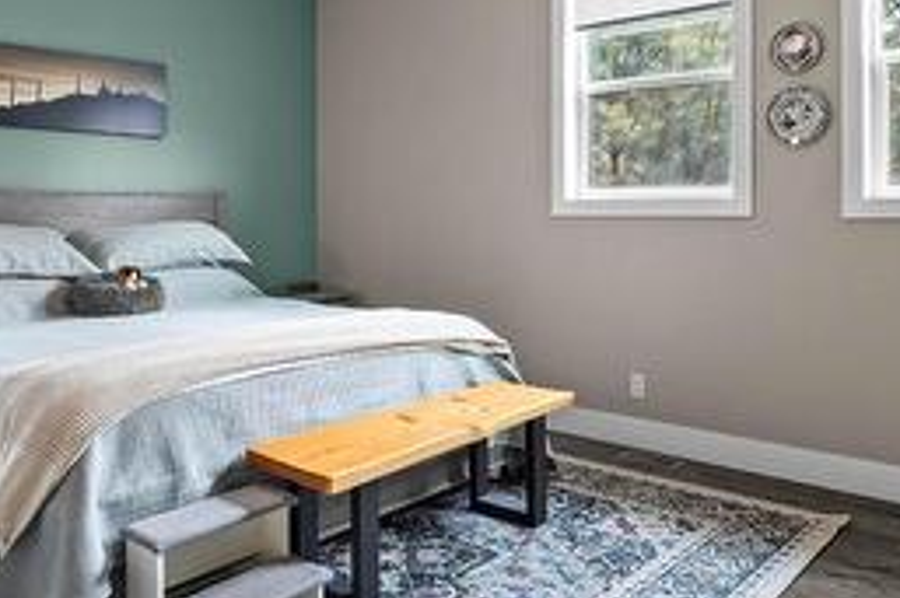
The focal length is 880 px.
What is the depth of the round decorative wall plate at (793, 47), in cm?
356.4
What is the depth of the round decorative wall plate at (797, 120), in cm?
355.8
